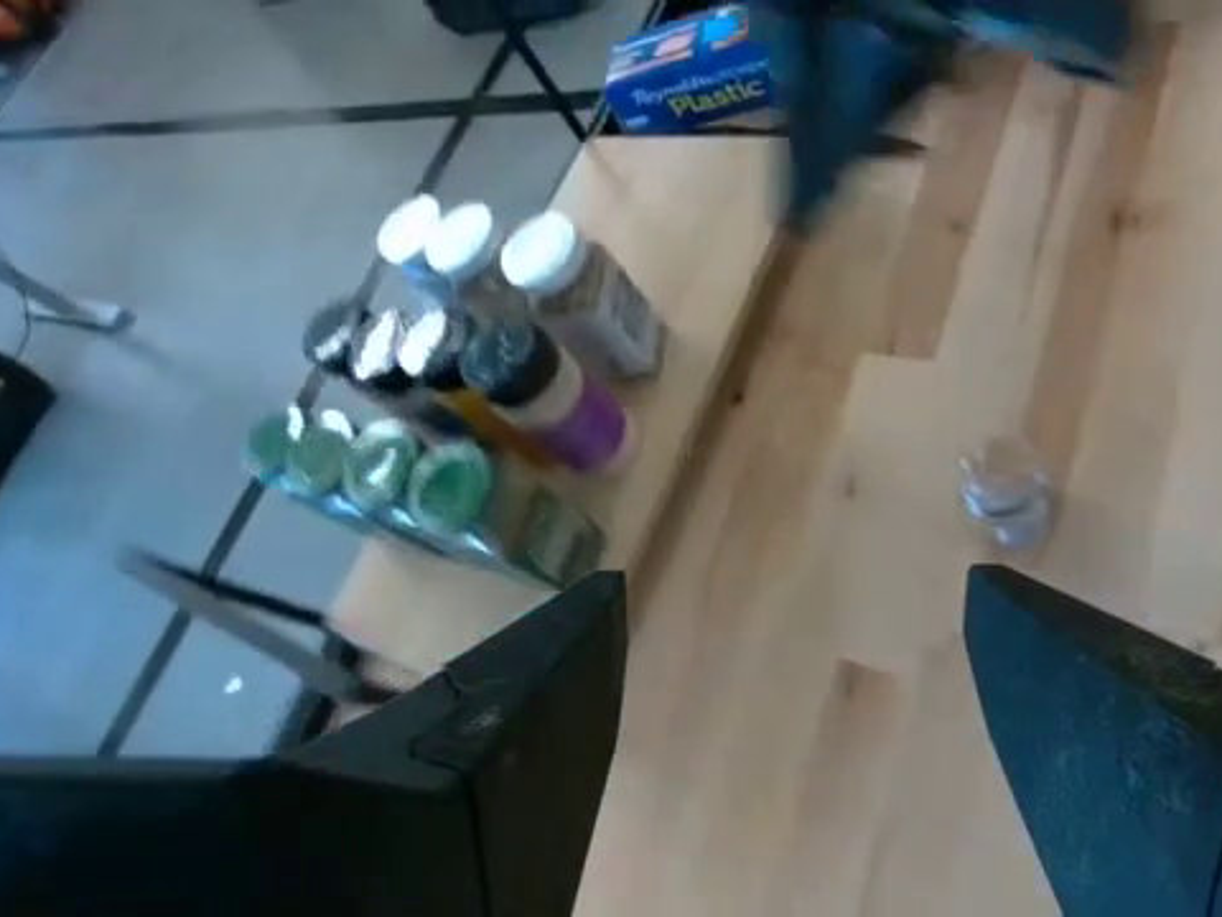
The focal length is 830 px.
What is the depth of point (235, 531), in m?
2.014
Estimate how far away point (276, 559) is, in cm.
190.6
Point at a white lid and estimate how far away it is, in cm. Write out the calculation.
Location: (546, 250)
Endpoints: (514, 285), (573, 225)
Size in the image = √((573 − 514)² + (285 − 225)²) = 84 px
Real size ≈ 4.3 cm
Depth = focal length × real size / size in the image = 830 × 4.3 / 84 = 42.5 cm
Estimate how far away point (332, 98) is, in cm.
279.3
